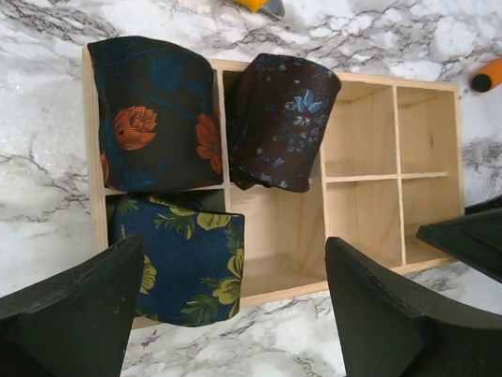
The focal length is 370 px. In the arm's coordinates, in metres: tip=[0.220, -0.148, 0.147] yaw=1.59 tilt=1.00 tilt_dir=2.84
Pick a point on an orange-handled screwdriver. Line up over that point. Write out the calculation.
Orange-handled screwdriver: at (495, 72)
Spot straight below the gripper: (200, 239)
Gap right in the picture ≈ 0.354 m
Gap up in the picture ≈ 0.170 m
Picture right, in the arm's axes = (cos(yaw), sin(yaw)) = (cos(1.59), sin(1.59)) = (-0.019, 1.000)
Picture up, in the arm's axes = (-sin(yaw), cos(yaw)) = (-1.000, -0.019)
Move = gap right × picture right + gap up × picture up = 0.354 × (-0.019, 1.000) + 0.170 × (-1.000, -0.019) = (-0.177, 0.351) m
New position = tip + move = (0.220, -0.148) + (-0.177, 0.351) = (0.043, 0.203) m
Distance to move = √((-0.177)² + 0.351²) = 0.393 m
Lined up before the move (within 0.02 m)? 0.393 ≥ 0.02, so no
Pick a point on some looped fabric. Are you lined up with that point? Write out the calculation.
Looped fabric: at (159, 137)
Spot straight below the gripper: (200, 239)
Gap right in the picture ≈ -0.023 m
Gap up in the picture ≈ 0.049 m
Picture right, in the arm's axes = (cos(yaw), sin(yaw)) = (cos(1.59), sin(1.59)) = (-0.019, 1.000)
Picture up, in the arm's axes = (-sin(yaw), cos(yaw)) = (-1.000, -0.019)
Move = gap right × picture right + gap up × picture up = -0.023 × (-0.019, 1.000) + 0.049 × (-1.000, -0.019) = (-0.049, -0.024) m
New position = tip + move = (0.220, -0.148) + (-0.049, -0.024) = (0.171, -0.172) m
Distance to move = √((-0.049)² + (-0.024)²) = 0.055 m
Lined up (within 0.02 m)? 0.055 ≥ 0.02, so no
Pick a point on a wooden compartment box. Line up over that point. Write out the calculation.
Wooden compartment box: at (385, 179)
Spot straight below the gripper: (200, 239)
Gap right in the picture ≈ 0.173 m
Gap up in the picture ≈ 0.043 m
Picture right, in the arm's axes = (cos(yaw), sin(yaw)) = (cos(1.59), sin(1.59)) = (-0.019, 1.000)
Picture up, in the arm's axes = (-sin(yaw), cos(yaw)) = (-1.000, -0.019)
Move = gap right × picture right + gap up × picture up = 0.173 × (-0.019, 1.000) + 0.043 × (-1.000, -0.019) = (-0.046, 0.172) m
New position = tip + move = (0.220, -0.148) + (-0.046, 0.172) = (0.174, 0.024) m
Distance to move = √((-0.046)² + 0.172²) = 0.178 m
Lined up before the move (within 0.02 m)? 0.178 ≥ 0.02, so no
